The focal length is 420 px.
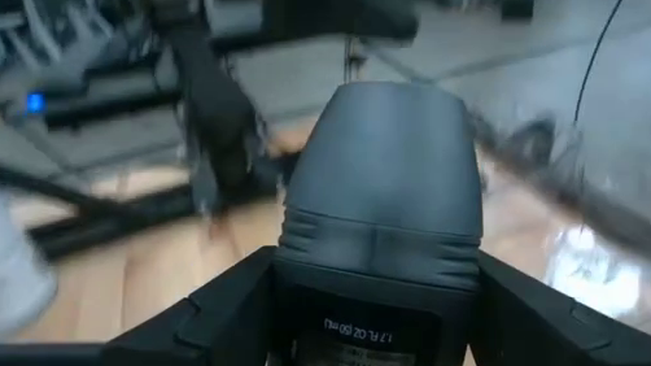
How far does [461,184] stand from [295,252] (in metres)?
0.04

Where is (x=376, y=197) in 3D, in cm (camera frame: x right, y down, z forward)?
(1.0, 0.3, 8.3)

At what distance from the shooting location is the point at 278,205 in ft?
1.92

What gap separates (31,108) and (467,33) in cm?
379.0

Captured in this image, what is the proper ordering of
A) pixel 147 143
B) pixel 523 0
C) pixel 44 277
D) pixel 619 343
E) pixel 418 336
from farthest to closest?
pixel 523 0 → pixel 147 143 → pixel 44 277 → pixel 418 336 → pixel 619 343

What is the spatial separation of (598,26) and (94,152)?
4.12 metres

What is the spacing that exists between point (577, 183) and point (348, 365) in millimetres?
505

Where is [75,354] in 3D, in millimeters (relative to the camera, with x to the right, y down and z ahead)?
(-21, 14, 35)

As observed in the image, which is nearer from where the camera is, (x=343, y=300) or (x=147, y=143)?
(x=343, y=300)

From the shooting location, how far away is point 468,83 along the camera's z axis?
2956 millimetres

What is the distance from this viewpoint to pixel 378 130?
3.42 inches

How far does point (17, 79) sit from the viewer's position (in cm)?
389.1

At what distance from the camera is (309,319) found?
0.274ft

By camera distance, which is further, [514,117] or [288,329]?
[514,117]

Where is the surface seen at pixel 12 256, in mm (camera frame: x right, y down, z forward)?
(-328, 77, 442)

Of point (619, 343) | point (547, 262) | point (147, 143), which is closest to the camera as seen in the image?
point (619, 343)

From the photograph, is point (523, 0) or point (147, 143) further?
point (523, 0)

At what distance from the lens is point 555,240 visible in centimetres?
46.0

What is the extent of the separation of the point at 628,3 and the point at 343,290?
5.13 m

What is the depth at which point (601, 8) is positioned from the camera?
155.11 inches

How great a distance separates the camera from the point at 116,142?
114.11 inches

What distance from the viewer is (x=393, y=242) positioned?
81 millimetres
